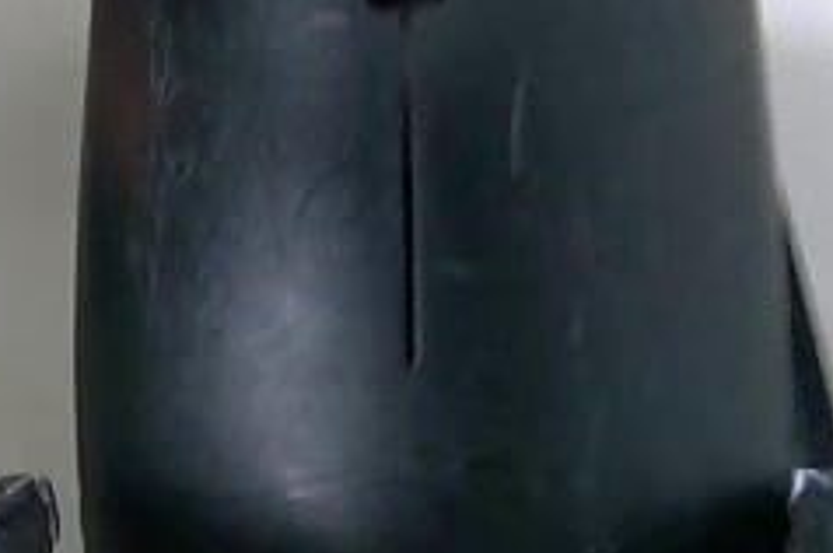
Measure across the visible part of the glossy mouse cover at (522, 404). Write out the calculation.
Real size ≈ 5.8 cm
Opposite edges: (83, 440), (791, 383)
Size in the image = √((791 - 83)² + (440 - 383)²) = 710 px
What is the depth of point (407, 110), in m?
0.103
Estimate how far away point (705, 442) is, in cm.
10.3
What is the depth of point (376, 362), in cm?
10.0
